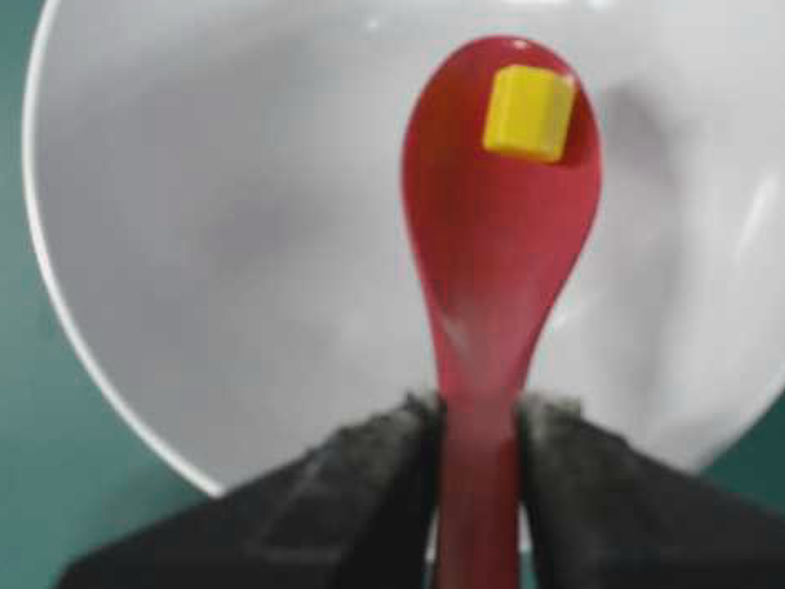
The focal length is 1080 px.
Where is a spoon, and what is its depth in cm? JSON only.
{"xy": [498, 228], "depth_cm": 16.9}
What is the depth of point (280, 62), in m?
0.237
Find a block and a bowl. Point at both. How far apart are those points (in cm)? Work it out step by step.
Block: at (529, 112), depth: about 16.5 cm
Bowl: at (202, 210), depth: about 23.0 cm
Offset in the image plane: about 6.8 cm
Depth offset = 23.0 - 16.5 = 6.5 cm
Distance = sqrt(offset in the image plane^2 + depth offset^2) = sqrt(6.8^2 + 6.5^2) = 9.4 cm
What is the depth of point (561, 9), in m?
0.235
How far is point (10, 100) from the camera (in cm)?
26.7
